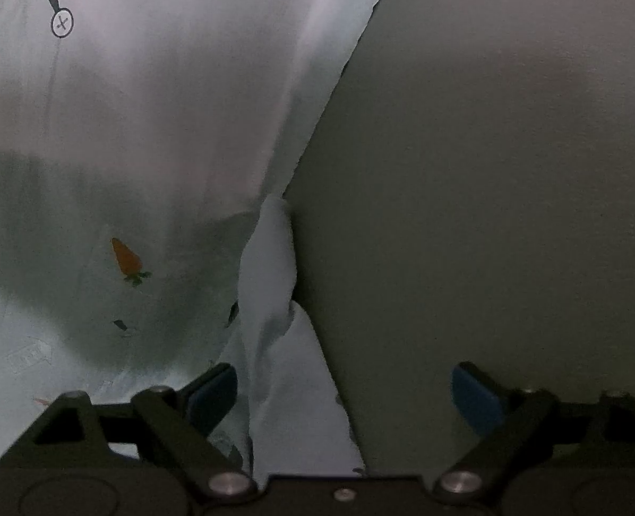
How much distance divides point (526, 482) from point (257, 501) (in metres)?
0.042

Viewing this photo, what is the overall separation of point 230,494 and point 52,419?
0.052 metres

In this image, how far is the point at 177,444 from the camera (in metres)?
0.068

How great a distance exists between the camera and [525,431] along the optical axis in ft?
0.220

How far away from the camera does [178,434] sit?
0.236ft

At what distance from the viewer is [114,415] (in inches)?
3.19

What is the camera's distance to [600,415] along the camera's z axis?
6.8cm

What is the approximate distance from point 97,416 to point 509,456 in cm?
8.9

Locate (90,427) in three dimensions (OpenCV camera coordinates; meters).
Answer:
(-0.050, 0.036, 0.069)

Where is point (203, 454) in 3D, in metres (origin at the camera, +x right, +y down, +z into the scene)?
(-0.022, 0.036, 0.065)

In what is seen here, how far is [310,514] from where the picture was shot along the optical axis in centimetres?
4.8

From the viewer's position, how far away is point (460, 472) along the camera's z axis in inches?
2.17

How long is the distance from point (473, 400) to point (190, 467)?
8.4 centimetres

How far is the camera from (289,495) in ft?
0.172

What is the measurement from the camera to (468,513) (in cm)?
4.5

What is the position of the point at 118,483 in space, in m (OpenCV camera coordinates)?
(-0.033, 0.036, 0.051)
